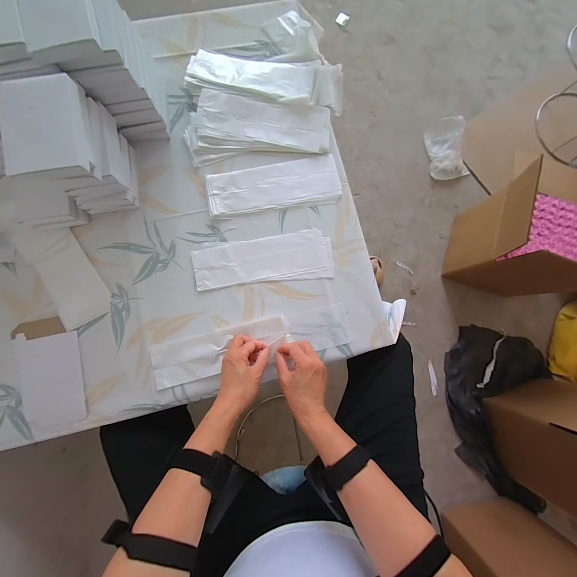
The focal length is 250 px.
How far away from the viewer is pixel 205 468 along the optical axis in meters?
0.290

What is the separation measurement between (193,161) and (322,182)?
255 millimetres

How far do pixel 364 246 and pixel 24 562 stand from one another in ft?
3.262

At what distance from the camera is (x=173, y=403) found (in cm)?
43.6

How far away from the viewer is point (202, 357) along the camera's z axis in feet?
1.429

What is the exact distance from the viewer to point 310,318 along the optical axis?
46.4cm

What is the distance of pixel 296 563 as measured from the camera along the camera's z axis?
1.016 feet

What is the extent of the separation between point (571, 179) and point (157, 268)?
1248 millimetres

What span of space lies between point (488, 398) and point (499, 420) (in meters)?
0.068

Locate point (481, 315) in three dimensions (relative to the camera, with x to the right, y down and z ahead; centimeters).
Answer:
(70.1, 9.7, 90.0)

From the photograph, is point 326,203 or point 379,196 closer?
point 326,203

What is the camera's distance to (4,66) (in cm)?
32.4

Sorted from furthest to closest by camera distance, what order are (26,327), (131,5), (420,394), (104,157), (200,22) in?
(131,5) > (420,394) > (200,22) > (26,327) > (104,157)

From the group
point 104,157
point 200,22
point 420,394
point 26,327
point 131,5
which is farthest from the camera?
point 131,5

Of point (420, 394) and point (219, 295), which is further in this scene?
point (420, 394)

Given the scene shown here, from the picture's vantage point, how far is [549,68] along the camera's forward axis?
3.272 ft

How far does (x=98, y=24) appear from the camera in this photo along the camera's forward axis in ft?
1.100

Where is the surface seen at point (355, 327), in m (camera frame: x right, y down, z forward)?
(0.127, 0.073, 0.467)

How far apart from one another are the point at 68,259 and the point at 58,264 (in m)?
0.019

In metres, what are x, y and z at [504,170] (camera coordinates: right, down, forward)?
(0.809, -0.443, 0.924)

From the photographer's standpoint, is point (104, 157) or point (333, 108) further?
point (333, 108)

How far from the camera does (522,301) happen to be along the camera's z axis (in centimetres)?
89.2

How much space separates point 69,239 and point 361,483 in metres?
0.600
